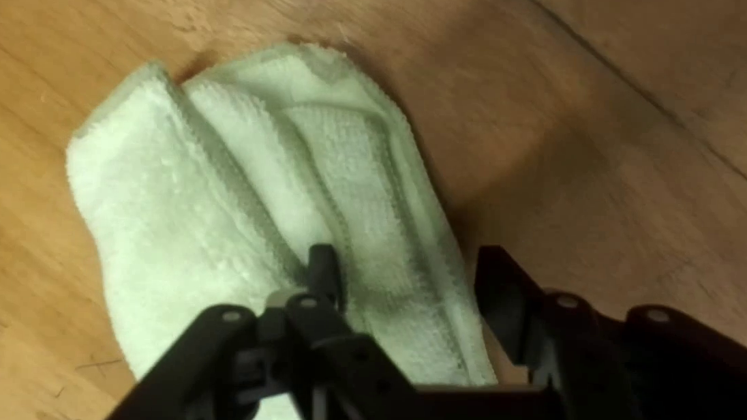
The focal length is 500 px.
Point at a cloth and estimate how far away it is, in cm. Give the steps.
Pixel: (237, 167)
Edge pixels: (104, 288), (431, 189)
Size in the image = sqrt((431 - 104)^2 + (288 - 189)^2) = 342 px
Real size: about 11.9 cm
Depth = focal length * real size / size in the image = 500 * 11.9 / 342 = 17.4 cm
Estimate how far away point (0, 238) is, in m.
0.213
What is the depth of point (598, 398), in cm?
8.4
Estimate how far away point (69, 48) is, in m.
0.183
